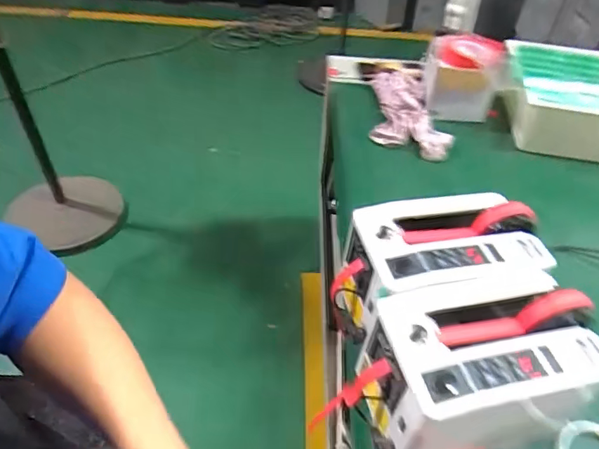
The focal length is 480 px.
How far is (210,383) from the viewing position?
4.709 feet

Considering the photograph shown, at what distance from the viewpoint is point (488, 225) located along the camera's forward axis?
1.917 feet

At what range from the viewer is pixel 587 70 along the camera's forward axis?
1105 millimetres

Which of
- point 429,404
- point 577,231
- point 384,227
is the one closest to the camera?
point 429,404

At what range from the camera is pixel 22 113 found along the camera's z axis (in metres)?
1.42

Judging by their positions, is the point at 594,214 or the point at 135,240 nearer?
the point at 594,214

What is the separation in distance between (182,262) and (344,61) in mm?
900

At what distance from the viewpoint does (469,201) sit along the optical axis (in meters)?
0.61

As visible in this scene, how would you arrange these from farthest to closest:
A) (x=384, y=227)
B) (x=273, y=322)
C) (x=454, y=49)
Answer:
1. (x=273, y=322)
2. (x=454, y=49)
3. (x=384, y=227)

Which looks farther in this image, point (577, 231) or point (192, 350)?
point (192, 350)

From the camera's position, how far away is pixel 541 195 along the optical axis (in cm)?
93.7

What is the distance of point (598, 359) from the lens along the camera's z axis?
45.3cm

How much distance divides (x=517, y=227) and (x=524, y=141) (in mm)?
462

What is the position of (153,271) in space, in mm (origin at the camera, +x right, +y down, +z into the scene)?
(-510, 166, 1692)

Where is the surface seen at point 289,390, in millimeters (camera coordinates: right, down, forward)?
(-27, 476, 1340)

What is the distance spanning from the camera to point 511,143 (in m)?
0.97

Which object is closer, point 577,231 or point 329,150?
point 577,231

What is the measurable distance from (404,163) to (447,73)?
0.22 meters

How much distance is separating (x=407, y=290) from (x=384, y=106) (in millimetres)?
618

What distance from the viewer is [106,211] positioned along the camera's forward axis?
1.79 metres

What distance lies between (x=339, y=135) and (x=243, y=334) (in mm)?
684

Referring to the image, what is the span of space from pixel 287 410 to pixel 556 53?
112.3 cm

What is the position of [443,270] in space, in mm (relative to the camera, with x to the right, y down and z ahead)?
(159, 51, 514)
